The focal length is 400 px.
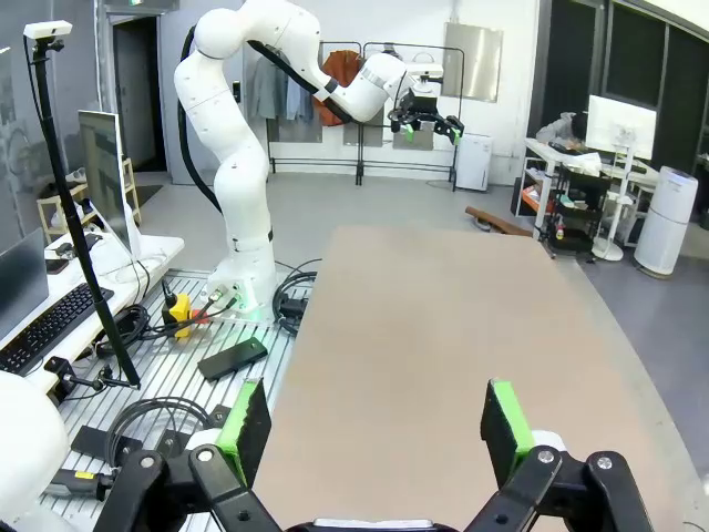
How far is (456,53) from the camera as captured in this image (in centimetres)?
362.0

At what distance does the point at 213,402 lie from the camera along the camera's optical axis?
77.6cm

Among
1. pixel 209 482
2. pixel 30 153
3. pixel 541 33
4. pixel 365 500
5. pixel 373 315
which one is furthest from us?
pixel 541 33

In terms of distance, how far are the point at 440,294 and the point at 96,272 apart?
97.7cm

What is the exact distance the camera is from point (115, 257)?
1.134 metres

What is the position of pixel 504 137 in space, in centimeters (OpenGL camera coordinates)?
(172.8, 151.6, -397.6)

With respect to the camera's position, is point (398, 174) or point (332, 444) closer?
point (332, 444)

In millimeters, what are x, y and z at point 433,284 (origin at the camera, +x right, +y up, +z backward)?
(186, -13, -835)

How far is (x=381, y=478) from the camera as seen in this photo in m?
0.467

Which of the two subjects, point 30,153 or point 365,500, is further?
point 30,153

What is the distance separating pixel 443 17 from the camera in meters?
3.427

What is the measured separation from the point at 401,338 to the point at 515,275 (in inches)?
12.80

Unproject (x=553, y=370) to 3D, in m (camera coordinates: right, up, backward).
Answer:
(0.337, -0.149, -0.584)

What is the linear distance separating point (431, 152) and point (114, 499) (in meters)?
4.418

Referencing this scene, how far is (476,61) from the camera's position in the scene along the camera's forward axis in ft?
11.860

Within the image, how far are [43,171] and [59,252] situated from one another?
89.16 inches

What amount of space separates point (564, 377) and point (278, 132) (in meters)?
4.313

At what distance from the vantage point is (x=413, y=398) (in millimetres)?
577

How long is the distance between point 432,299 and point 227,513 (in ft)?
2.416

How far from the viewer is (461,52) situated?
3597mm

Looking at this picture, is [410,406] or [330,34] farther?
[330,34]

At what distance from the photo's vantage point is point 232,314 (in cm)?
101.2

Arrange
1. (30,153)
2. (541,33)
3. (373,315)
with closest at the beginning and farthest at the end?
(373,315), (30,153), (541,33)
